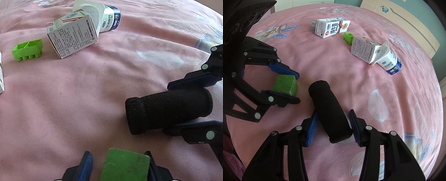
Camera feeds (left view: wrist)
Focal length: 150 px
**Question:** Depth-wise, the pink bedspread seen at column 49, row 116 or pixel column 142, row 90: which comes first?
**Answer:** the pink bedspread seen at column 49, row 116

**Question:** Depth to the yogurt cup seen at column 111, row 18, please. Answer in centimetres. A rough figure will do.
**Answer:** ~22 cm

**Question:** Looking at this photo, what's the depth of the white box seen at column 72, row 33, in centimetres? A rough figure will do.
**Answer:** ~17 cm

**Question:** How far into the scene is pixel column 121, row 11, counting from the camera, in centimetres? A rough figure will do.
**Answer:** ~30 cm

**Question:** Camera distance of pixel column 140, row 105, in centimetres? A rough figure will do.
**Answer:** ~12 cm

